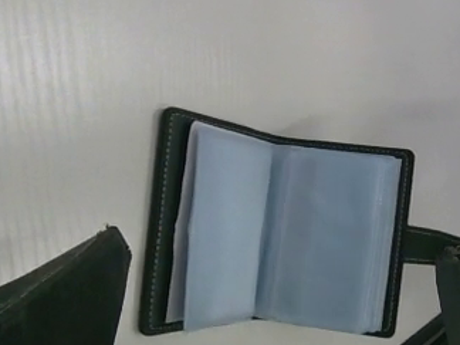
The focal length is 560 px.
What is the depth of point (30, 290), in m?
0.107
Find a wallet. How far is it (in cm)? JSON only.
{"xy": [273, 227], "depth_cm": 30.0}
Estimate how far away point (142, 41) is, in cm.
24.1
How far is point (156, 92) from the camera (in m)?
0.249
